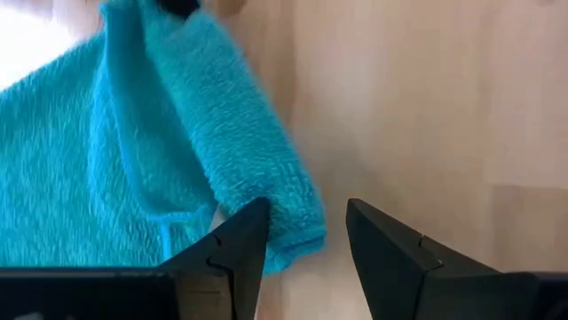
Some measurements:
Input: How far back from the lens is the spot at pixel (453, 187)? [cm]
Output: About 11.3 cm.
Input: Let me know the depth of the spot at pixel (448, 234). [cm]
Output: Roughly 11.2 cm.
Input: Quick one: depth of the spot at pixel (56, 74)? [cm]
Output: 14.1 cm or so.
